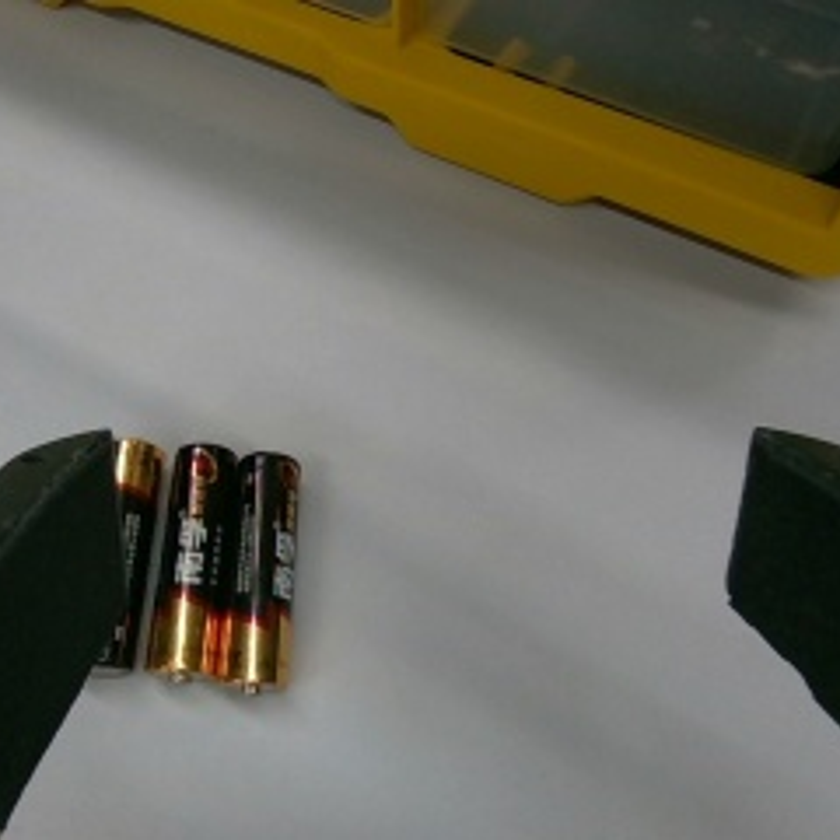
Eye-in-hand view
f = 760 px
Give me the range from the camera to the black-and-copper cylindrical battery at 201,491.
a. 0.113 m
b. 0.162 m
b. 0.162 m
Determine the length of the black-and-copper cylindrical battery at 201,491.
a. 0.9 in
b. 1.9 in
b. 1.9 in
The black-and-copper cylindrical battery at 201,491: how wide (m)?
0.014 m
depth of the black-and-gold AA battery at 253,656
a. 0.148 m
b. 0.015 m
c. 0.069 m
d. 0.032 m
a. 0.148 m
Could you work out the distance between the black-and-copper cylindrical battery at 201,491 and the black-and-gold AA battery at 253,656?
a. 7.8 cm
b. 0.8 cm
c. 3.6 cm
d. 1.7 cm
c. 3.6 cm
